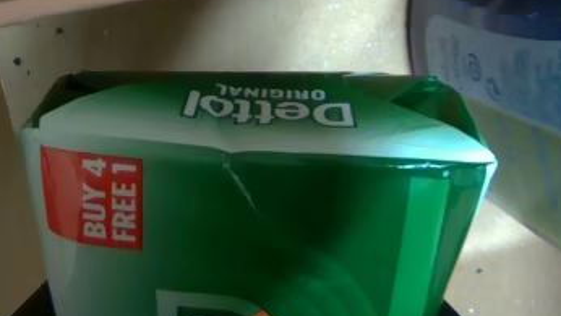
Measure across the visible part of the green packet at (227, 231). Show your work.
Physical size ≈ 4.9 cm
Edge pixels: (41, 231), (466, 231)
Size in pixels = 466 - 41 = 425 px
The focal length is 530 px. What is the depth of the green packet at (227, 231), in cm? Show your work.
Distance = focal length * physical size / size in pixels = 530 * 4.9 / 425 = 6.1 cm
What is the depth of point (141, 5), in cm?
15.6
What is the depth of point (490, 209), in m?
0.183
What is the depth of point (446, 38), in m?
0.140
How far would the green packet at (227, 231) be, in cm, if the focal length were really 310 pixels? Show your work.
Distance = focal length * physical size / size in pixels = 310 * 4.9 / 425 = 3.6 cm
